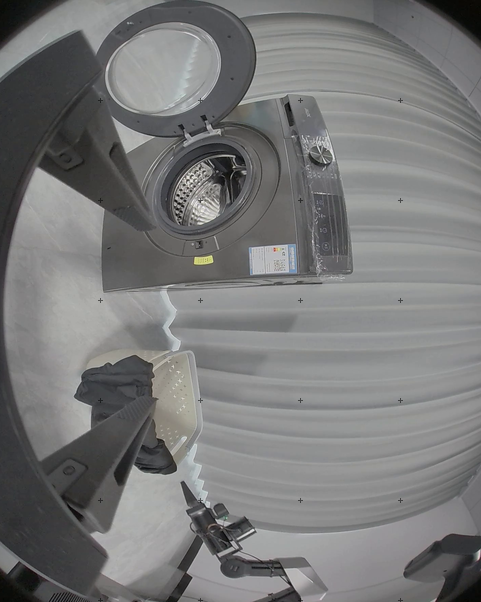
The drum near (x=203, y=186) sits 70.2 cm from the camera.
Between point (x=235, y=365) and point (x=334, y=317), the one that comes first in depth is point (x=334, y=317).
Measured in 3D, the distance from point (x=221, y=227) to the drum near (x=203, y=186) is 42.1 cm.
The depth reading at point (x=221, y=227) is 44.9 cm.
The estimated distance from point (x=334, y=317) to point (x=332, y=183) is 61.2 cm.
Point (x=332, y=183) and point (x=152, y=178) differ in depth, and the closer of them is point (x=332, y=183).
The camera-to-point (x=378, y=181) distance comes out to 67.9 cm.
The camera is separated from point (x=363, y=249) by 72.0 cm.
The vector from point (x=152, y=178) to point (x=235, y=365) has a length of 91.6 cm.
